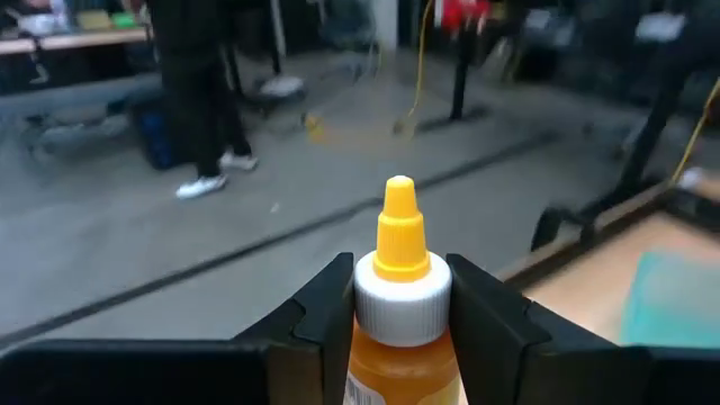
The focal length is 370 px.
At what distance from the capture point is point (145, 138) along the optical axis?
2364mm

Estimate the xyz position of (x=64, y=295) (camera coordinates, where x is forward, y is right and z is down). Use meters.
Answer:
(1.600, -1.327, 0.395)

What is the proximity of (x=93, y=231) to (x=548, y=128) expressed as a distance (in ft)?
10.179

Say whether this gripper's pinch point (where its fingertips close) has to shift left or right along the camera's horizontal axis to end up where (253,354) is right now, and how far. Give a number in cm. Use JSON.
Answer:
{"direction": "left", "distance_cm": 2.1}

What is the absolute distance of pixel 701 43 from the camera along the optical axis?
1.555 metres

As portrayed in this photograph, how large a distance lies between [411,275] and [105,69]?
2946mm

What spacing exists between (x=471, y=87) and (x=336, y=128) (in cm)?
158.7

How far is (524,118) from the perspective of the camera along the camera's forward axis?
2971 millimetres

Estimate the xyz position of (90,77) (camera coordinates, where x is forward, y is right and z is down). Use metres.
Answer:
(2.295, -1.739, -0.825)

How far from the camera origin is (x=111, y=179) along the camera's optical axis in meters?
2.416

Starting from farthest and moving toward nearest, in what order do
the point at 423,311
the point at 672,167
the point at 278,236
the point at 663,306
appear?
the point at 672,167, the point at 278,236, the point at 663,306, the point at 423,311

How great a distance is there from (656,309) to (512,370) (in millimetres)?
448

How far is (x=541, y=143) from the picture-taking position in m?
2.605

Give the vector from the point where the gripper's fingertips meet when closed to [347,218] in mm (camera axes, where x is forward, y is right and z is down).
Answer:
(1878, -99, 48)

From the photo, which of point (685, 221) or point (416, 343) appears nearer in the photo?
point (416, 343)

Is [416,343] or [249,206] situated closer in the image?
[416,343]

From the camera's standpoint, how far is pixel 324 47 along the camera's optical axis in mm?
3938

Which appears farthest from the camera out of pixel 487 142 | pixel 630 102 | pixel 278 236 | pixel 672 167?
pixel 630 102

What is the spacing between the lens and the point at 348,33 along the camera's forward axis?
12.337 ft

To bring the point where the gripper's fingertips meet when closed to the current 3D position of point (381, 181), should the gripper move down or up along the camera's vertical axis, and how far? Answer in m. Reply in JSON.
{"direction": "up", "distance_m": 0.173}

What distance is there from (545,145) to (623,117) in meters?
0.866

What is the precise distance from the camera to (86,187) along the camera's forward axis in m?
2.344

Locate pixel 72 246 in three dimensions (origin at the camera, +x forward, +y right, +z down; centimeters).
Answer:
(186.6, -150.7, 21.0)

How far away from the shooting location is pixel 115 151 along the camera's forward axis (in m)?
2.760

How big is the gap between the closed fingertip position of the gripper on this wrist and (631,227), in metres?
0.536

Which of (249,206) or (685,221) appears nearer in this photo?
(685,221)

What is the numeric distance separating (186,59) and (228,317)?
134.3cm
